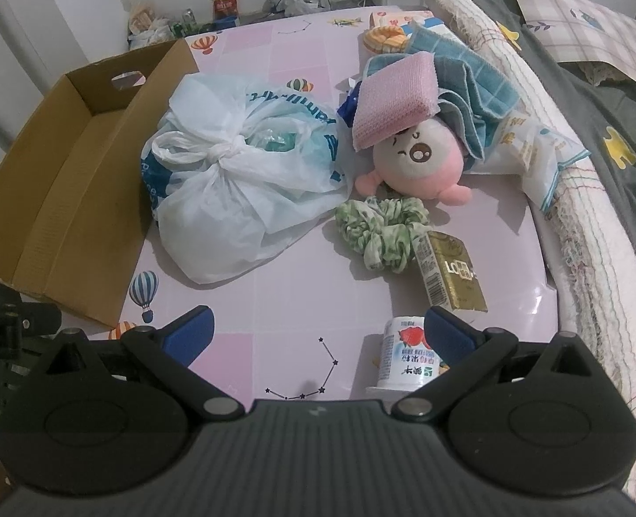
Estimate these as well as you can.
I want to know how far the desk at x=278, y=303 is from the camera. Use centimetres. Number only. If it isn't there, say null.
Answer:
30.0
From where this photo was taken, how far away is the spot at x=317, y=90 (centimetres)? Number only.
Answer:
43.2
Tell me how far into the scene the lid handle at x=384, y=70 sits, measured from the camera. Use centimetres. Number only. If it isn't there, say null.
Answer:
null
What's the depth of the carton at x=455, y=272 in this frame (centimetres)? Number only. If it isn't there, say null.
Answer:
26.1
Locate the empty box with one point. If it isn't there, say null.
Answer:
x=49, y=193
